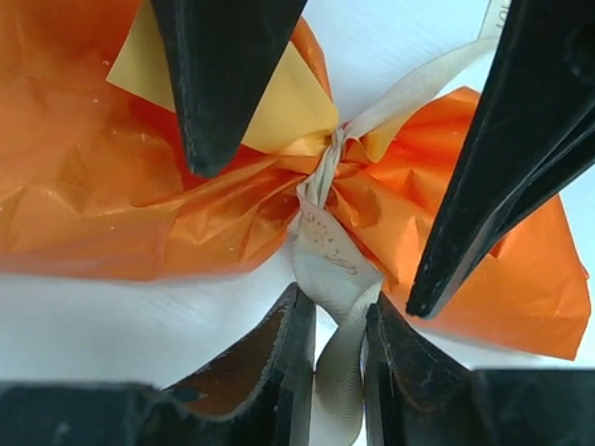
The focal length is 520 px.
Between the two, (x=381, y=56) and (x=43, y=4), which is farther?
(x=381, y=56)

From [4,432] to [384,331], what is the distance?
0.08 meters

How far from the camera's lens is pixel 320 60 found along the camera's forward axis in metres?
0.25

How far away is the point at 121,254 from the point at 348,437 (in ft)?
0.37

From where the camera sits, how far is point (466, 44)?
12.96 inches

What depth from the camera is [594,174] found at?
1.089 ft

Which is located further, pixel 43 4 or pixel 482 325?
pixel 482 325

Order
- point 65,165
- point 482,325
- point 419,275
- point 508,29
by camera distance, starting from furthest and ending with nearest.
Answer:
1. point 482,325
2. point 65,165
3. point 419,275
4. point 508,29

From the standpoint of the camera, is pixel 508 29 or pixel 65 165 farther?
pixel 65 165

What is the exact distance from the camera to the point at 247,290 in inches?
10.29

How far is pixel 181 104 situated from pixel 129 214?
52 mm

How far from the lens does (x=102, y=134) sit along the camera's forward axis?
19.0 cm

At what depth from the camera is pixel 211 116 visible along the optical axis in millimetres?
156

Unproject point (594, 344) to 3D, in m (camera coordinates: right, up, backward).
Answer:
(0.181, -0.074, -0.299)

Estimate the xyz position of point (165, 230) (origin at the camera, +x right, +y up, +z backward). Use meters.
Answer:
(-0.047, -0.003, -0.194)

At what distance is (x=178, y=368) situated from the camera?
0.805 feet

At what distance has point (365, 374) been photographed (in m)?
0.12

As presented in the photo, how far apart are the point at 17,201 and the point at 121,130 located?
42 millimetres

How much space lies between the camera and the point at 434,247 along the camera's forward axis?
114mm

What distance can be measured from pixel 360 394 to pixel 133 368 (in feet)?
0.48

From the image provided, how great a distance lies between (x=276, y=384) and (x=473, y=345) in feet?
0.75

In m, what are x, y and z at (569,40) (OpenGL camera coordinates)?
(0.041, 0.028, -0.075)

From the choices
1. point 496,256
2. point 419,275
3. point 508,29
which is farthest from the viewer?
point 496,256
